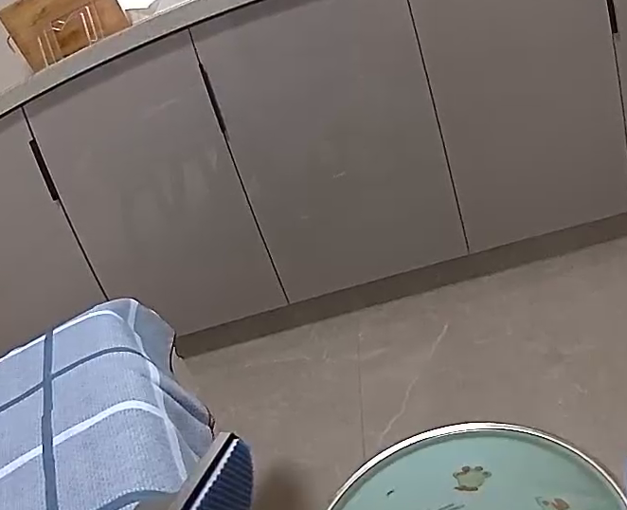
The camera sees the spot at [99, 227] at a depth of 50.6 inches.
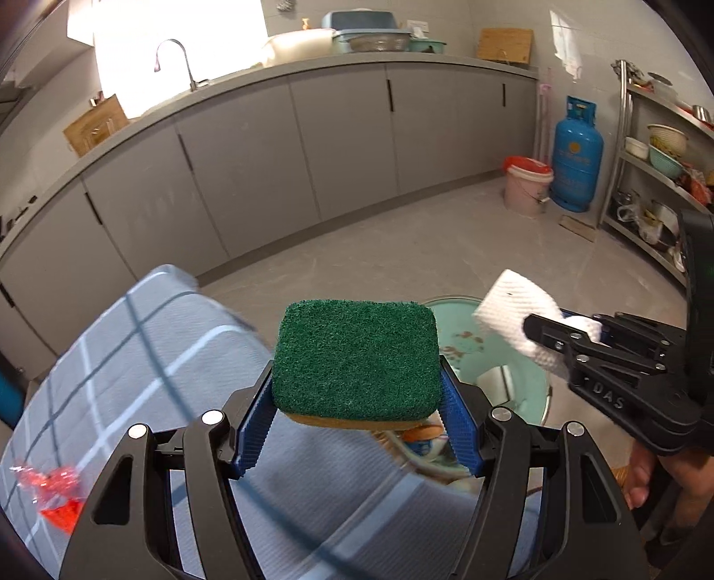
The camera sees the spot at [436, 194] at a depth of 54.9 inches.
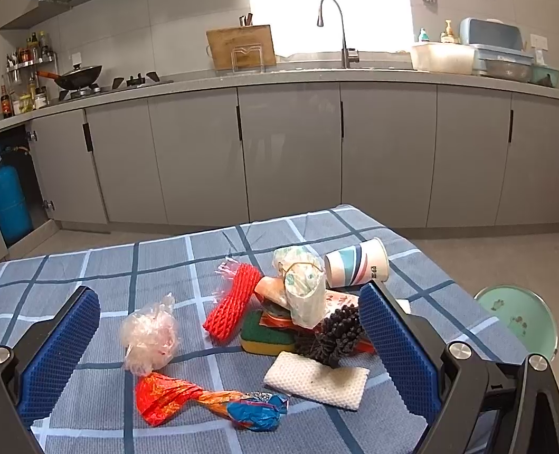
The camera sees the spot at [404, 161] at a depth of 52.3 inches.
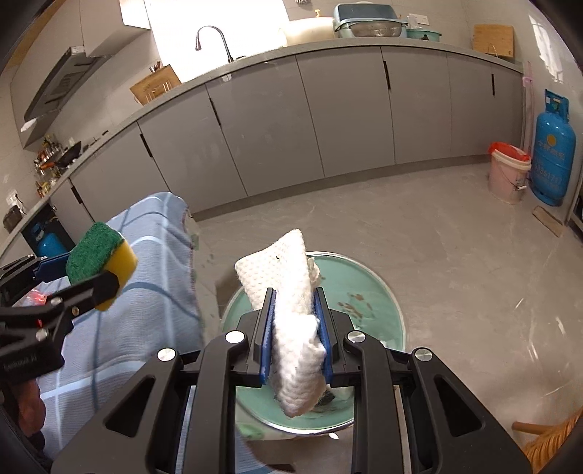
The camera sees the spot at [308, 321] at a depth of 3.4 inches.
